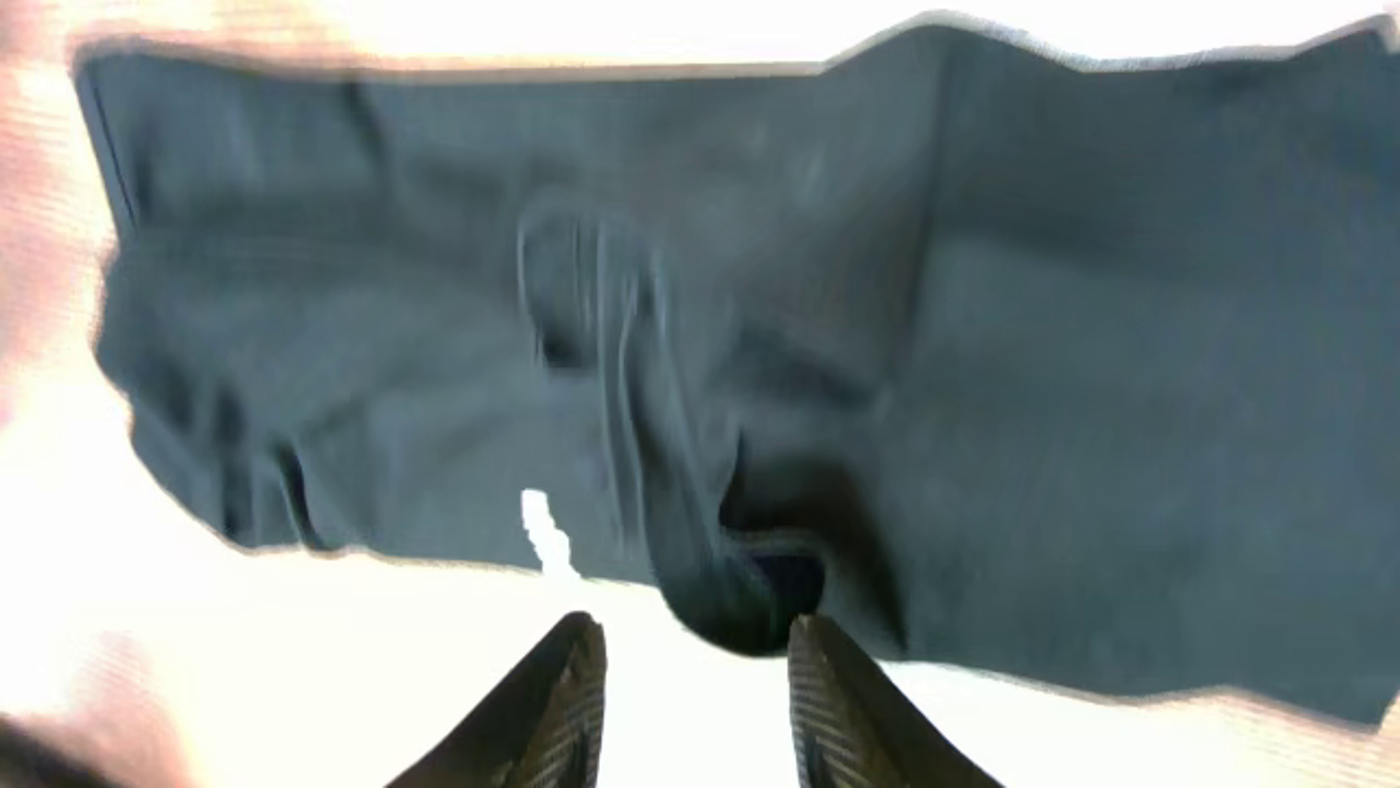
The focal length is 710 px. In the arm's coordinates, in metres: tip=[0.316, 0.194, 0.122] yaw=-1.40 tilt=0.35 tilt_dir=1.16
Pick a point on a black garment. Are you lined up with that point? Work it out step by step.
Black garment: pixel (911, 329)
Spot straight below the gripper: (815, 420)
Offset right in the picture ≈ 0.024 m
Offset up in the picture ≈ 0.026 m
Picture right, in the arm's axes = (cos(yaw), sin(yaw)) = (cos(-1.40), sin(-1.40)) = (0.170, -0.985)
Picture up, in the arm's axes = (-sin(yaw), cos(yaw)) = (0.985, 0.170)
Move = offset right · picture right + offset up · picture up = 0.024 · (0.170, -0.985) + 0.026 · (0.985, 0.170) = (0.030, -0.019) m
Target = tip + move = (0.316, 0.194) + (0.030, -0.019) = (0.346, 0.175) m
Distance to move = √(0.030² + (-0.019)²) = 0.036 m
Lined up (within 0.02 m)? 0.036 ≥ 0.02, so no
